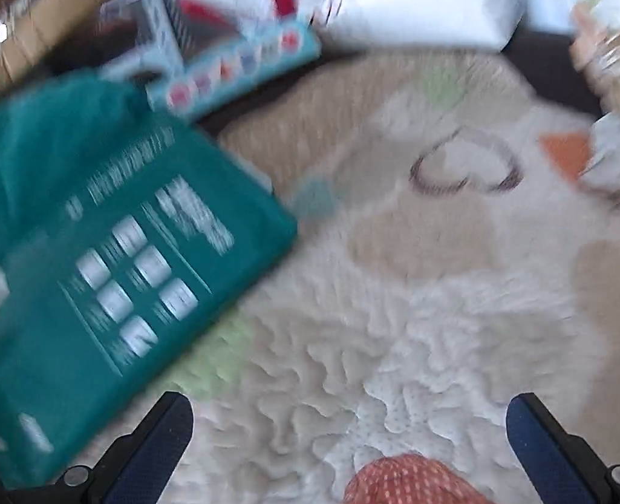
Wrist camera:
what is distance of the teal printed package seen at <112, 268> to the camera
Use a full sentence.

The distance between the lens and the teal printed package seen at <112, 268> is 0.256 meters.

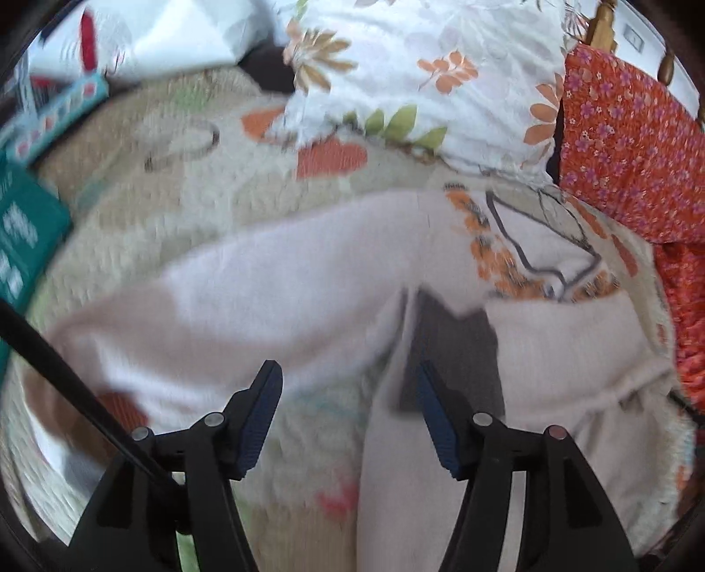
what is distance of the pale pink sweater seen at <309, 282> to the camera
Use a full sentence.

The distance between the lens and the pale pink sweater seen at <309, 282> is 0.210 meters.

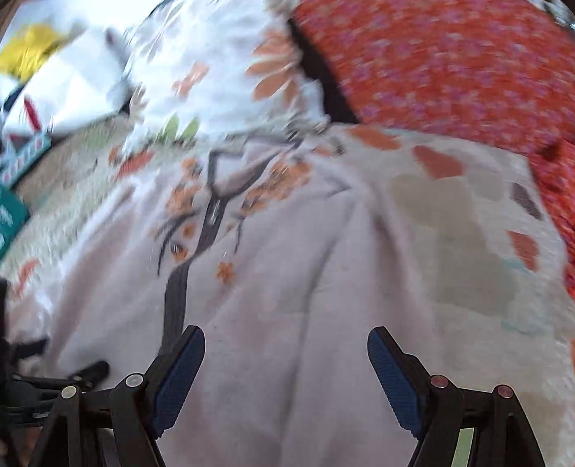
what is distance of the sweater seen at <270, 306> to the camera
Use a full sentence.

The distance between the lens and the sweater seen at <270, 306> is 0.185 meters.

